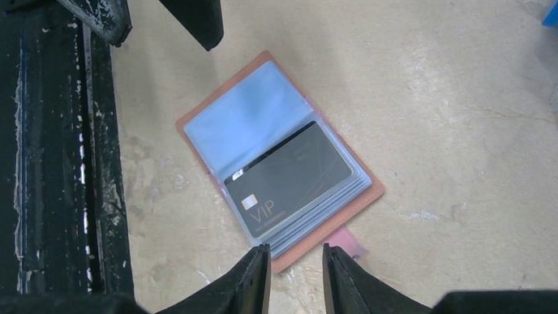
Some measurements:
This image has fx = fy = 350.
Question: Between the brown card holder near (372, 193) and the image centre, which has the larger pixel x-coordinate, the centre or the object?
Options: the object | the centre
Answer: the object

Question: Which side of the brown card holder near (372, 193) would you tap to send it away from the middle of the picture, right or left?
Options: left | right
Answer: left

